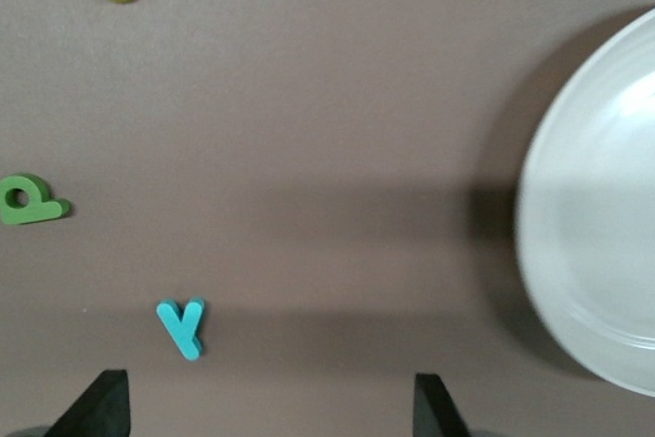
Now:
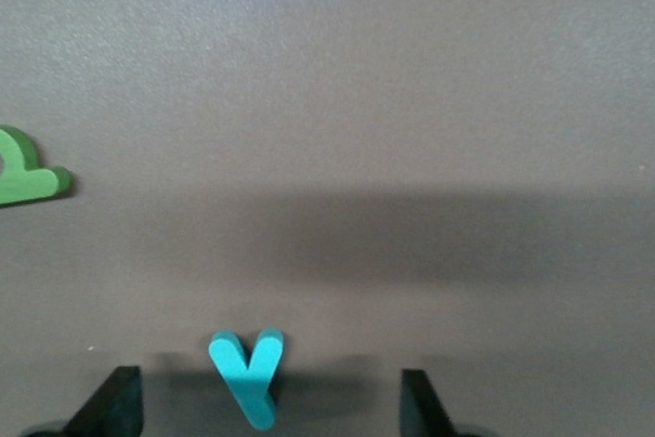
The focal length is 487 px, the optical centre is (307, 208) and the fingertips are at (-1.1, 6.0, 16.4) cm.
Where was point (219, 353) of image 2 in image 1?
[163, 313]
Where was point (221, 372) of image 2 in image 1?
[164, 324]
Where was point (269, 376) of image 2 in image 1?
[194, 327]
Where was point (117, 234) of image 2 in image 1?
[99, 239]
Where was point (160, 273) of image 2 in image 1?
[126, 262]
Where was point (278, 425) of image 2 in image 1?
[202, 355]
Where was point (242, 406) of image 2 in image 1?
[178, 344]
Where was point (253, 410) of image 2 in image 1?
[185, 347]
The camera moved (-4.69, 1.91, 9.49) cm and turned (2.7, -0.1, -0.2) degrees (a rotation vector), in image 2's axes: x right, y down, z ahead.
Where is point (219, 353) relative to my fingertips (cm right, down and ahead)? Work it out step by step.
Match in image 1: (163, 313)
Lens distortion: small
With the camera's turn undone = (163, 313) rotated by (-2.7, 0.1, 0.2) degrees = (162, 337)
Parallax in x = 162 - 219 = -57 px
Pixels from centre = 162 - 307 = -145 px
Depth = (focal length × move right - pixels from centre × move ahead) / parallax = (487 × (-4.69) - (-145) × 9.49) / (-57) = (-2284.03 - (-1376.05)) / (-57) = -907.98 / (-57) = 15.9 cm
Right of the camera = (x - centre x) × depth / focal length = (219 - 307) × 15.9 / 487 = -2.9 cm
Down from the camera = (y - centre y) × depth / focal length = (353 - 208) × 15.9 / 487 = 4.7 cm
Offset = (right, down, depth) - fingertips = (-2.9, 4.7, 15.9) - (-1.1, 6.0, 16.4) = (-1.8, -1.3, -0.5) cm
Is that point where the fingertips would close? maybe
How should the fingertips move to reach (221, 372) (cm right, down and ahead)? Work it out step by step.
Match in image 1: (164, 324)
Lens distortion: small
With the camera's turn undone = (164, 324) rotated by (-2.7, 0.1, 0.2) degrees = (163, 348)
Parallax in x = 163 - 221 = -58 px
Pixels from centre = 163 - 307 = -144 px
Depth = (focal length × move right - pixels from centre × move ahead) / parallax = (487 × (-4.69) - (-144) × 9.49) / (-58) = (-2284.03 - (-1366.56)) / (-58) = -917.47 / (-58) = 15.8 cm
Right of the camera = (x - centre x) × depth / focal length = (221 - 307) × 15.8 / 487 = -2.8 cm
Down from the camera = (y - centre y) × depth / focal length = (372 - 208) × 15.8 / 487 = 5.3 cm
Offset = (right, down, depth) - fingertips = (-2.8, 5.3, 15.8) - (-1.1, 6.0, 16.4) = (-1.7, -0.7, -0.6) cm
Is that point where the fingertips would close? yes
